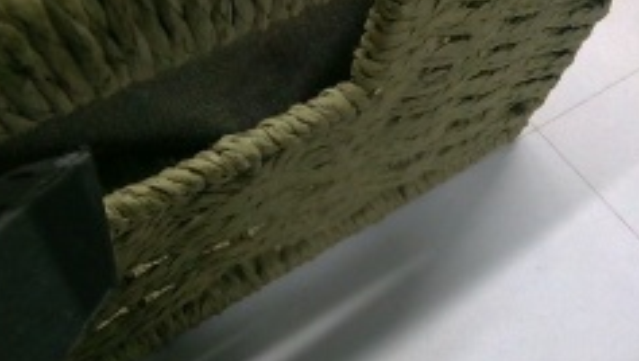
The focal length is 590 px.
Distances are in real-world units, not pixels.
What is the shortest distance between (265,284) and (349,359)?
3.1 cm

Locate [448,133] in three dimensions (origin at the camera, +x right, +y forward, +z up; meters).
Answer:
(0.038, 0.170, 0.014)

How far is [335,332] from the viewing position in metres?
0.16

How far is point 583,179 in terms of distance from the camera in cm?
20.3

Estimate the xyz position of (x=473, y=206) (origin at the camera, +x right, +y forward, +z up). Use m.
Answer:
(0.051, 0.189, -0.009)

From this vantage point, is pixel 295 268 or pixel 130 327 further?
pixel 295 268

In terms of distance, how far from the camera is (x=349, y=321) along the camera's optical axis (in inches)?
6.34

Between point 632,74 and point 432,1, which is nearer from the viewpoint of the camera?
point 432,1

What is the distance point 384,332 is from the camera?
161mm

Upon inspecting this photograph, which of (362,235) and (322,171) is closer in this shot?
(322,171)

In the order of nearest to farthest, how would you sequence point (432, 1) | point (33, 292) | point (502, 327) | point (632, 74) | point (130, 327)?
point (33, 292) → point (432, 1) → point (130, 327) → point (502, 327) → point (632, 74)

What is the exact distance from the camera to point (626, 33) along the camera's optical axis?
9.94 inches

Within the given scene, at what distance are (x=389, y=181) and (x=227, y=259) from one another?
5.2 cm

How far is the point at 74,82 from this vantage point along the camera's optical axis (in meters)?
0.07

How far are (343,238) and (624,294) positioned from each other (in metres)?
0.09

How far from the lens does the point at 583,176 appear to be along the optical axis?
0.20 m

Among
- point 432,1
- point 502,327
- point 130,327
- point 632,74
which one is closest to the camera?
point 432,1

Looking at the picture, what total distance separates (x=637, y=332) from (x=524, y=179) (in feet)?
0.20

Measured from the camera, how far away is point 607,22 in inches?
10.04

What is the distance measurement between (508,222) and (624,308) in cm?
4.5

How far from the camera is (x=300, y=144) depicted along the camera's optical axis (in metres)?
0.12

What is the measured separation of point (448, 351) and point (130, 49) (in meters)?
0.13

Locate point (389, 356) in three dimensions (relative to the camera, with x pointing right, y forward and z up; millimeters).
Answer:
(19, 157, -49)
